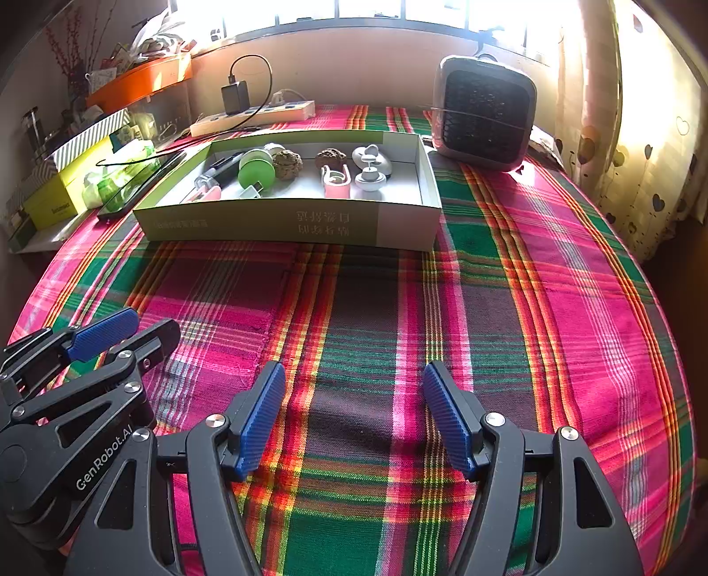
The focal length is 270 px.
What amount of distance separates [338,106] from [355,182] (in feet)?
1.313

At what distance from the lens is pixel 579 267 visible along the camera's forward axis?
6.68 inches

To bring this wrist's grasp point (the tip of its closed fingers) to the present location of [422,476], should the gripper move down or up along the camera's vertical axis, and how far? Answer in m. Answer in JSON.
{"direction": "down", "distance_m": 0.038}

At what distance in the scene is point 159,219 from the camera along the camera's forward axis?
0.558 feet

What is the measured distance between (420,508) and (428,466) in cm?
1.9

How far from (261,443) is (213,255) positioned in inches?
5.72

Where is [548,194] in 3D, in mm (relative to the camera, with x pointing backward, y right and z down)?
(-248, 237, -123)

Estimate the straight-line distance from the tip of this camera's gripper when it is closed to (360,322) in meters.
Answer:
0.027

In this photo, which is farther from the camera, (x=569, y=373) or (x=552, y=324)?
(x=552, y=324)

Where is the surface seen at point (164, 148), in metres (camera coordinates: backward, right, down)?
(-0.406, -0.392, -0.310)

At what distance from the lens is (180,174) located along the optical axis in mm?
217

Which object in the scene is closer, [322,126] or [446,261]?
[446,261]

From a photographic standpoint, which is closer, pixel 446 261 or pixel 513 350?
pixel 513 350

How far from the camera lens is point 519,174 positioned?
27.6cm

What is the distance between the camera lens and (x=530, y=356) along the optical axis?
12.5 cm

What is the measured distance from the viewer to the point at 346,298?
0.152m

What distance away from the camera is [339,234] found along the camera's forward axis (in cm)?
17.1

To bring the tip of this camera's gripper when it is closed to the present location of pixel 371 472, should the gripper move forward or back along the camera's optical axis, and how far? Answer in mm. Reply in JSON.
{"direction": "back", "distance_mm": 34}

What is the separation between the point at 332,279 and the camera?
0.162m

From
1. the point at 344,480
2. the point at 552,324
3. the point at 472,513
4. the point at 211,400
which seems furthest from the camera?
the point at 552,324

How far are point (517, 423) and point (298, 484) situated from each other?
104 millimetres

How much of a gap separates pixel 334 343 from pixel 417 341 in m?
0.042

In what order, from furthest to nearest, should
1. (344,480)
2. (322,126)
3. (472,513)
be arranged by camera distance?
(322,126), (344,480), (472,513)

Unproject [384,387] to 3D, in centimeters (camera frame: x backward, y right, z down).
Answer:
(-12.0, 1.5, 4.1)

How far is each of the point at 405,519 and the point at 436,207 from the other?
15.8 centimetres

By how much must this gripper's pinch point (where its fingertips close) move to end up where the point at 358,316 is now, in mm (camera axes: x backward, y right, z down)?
(-16, 2, -26)

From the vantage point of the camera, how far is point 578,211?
231 mm
